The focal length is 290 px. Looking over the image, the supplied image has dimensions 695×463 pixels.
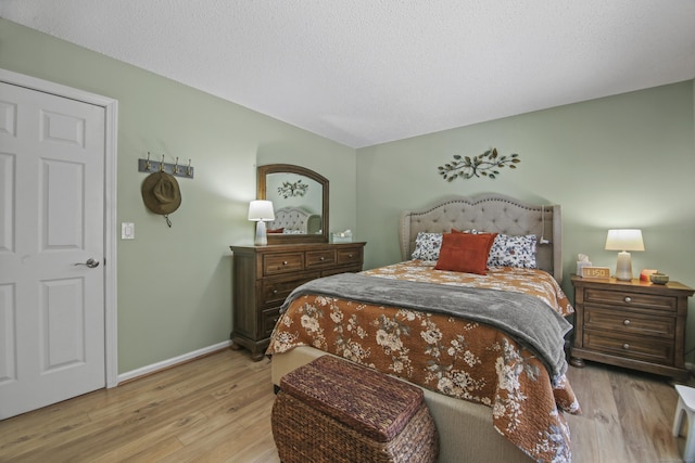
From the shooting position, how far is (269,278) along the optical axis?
2.71 m

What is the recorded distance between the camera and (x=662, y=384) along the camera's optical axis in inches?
85.9

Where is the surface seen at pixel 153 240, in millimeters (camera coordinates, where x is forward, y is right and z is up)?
(2373, -1586, -71)

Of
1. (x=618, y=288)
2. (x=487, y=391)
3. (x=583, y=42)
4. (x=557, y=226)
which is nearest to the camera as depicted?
(x=487, y=391)

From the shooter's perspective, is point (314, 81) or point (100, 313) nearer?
point (100, 313)

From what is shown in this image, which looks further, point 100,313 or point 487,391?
point 100,313

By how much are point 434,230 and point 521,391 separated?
8.42ft

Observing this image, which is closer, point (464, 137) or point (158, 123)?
point (158, 123)

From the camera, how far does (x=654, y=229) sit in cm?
257

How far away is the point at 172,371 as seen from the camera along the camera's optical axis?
2395mm

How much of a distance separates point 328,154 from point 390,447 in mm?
3524

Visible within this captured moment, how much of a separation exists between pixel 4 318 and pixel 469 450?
2.73m

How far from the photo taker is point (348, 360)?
1722 mm

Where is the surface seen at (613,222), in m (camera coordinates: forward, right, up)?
(2.73, 2.50, 0.08)

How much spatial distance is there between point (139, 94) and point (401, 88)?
2168mm

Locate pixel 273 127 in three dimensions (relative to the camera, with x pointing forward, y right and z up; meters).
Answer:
(3.28, -0.84, 1.18)

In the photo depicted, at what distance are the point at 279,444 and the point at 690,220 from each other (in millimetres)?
3570

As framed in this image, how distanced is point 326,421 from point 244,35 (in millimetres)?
2291

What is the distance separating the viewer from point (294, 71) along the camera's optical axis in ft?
7.65

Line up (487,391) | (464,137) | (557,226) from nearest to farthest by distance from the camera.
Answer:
(487,391) → (557,226) → (464,137)

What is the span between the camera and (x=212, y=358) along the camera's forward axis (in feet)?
8.70

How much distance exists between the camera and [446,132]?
368 cm

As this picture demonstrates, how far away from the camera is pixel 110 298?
213cm
